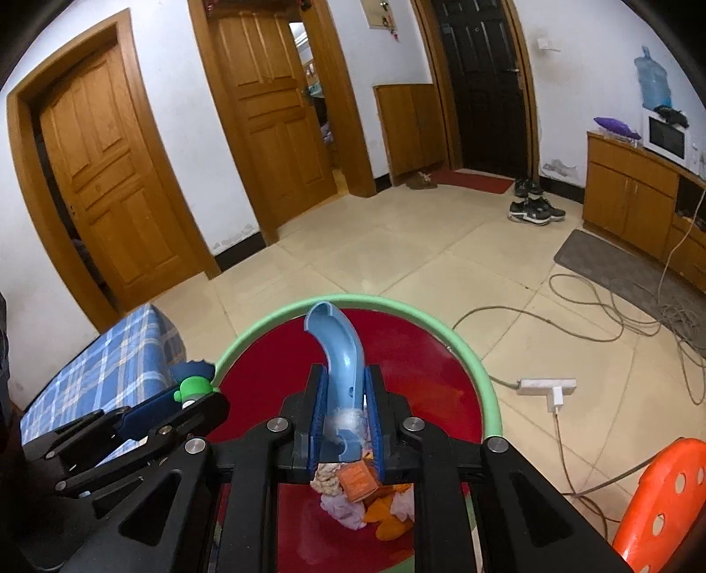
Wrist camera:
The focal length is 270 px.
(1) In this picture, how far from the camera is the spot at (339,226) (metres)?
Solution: 1.750 m.
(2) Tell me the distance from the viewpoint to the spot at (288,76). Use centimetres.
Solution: Approximately 155.6 cm.
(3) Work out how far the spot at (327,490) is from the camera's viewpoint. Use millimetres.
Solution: It's 306 mm away.
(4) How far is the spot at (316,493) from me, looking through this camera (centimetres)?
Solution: I'd estimate 31.7 cm.
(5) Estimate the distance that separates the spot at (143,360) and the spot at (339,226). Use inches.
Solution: I get 63.8 in.
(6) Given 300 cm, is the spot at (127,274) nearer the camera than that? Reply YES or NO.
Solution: YES
